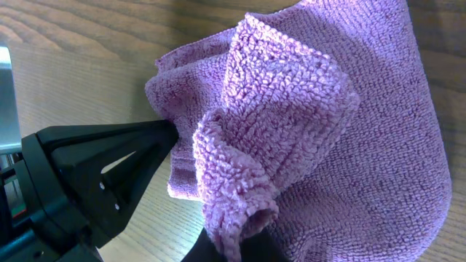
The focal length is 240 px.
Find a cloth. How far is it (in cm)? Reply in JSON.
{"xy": [309, 159], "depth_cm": 10.9}
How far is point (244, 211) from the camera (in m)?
0.074
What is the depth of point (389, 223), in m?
0.113
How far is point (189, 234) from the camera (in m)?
0.201
